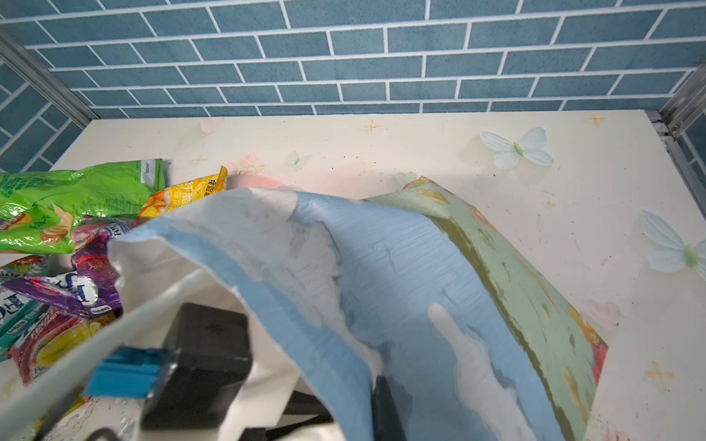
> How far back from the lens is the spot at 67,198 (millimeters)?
Close to 396 mm.
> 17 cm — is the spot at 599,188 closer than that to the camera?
No
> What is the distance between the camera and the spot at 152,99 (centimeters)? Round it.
Depth: 60 cm.
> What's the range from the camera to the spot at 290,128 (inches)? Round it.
Somewhere near 21 in.
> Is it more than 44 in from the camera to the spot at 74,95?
No
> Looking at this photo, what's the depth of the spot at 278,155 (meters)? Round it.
0.49 m from the camera.
